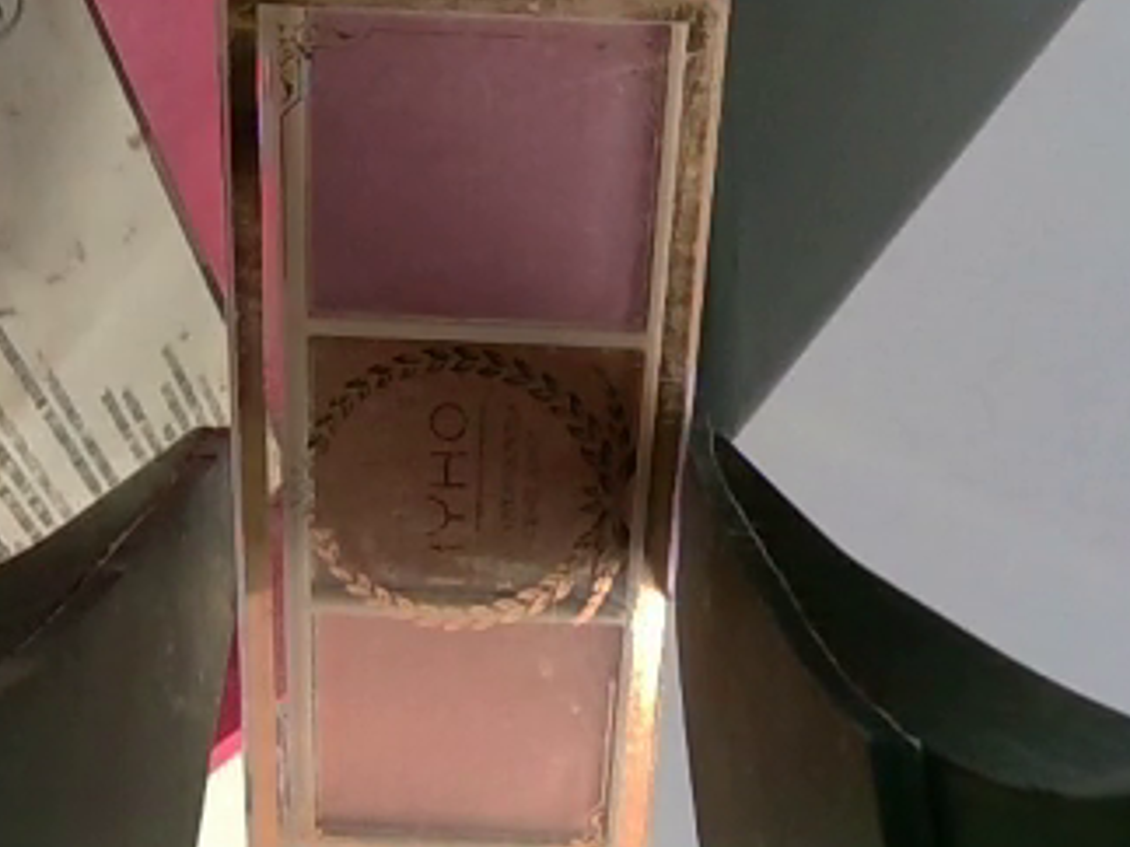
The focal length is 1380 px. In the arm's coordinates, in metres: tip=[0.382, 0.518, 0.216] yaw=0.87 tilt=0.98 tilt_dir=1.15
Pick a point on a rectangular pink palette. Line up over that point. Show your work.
Rectangular pink palette: at (470, 159)
Going straight down, the gripper lands at: (457, 456)
Offset right in the picture ≈ 0.001 m
Offset up in the picture ≈ 0.038 m
Picture right, in the arm's axes = (cos(yaw), sin(yaw)) = (cos(0.87), sin(0.87)) = (0.645, 0.764)
Picture up, in the arm's axes = (-sin(yaw), cos(yaw)) = (-0.764, 0.645)
Move = offset right × picture right + offset up × picture up = 0.001 × (0.645, 0.764) + 0.038 × (-0.764, 0.645) = (-0.028, 0.025) m
Goal = tip + move = (0.382, 0.518) + (-0.028, 0.025) = (0.354, 0.543) m
Distance to move = √((-0.028)² + 0.025²) = 0.038 m
Already lined up (within 0.02 m)? 0.038 ≥ 0.02, so no
